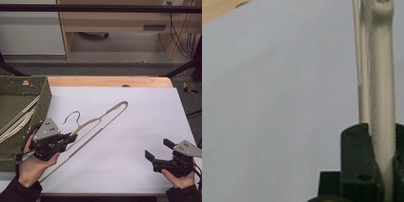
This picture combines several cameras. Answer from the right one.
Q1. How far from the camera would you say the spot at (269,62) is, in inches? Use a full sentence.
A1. From the viewpoint of this photo, the spot at (269,62) is 16.8 in away.

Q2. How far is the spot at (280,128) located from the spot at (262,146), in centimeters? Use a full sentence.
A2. The distance from the spot at (280,128) to the spot at (262,146) is 2.7 cm.

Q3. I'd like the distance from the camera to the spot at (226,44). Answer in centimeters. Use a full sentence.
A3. Measured from the camera, the spot at (226,44) is 45.4 cm away.

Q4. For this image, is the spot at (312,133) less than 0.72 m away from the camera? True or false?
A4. true

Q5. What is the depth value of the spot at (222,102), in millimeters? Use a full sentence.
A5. The spot at (222,102) appears at a camera distance of 384 mm.

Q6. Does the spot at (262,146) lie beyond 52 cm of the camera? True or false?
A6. false

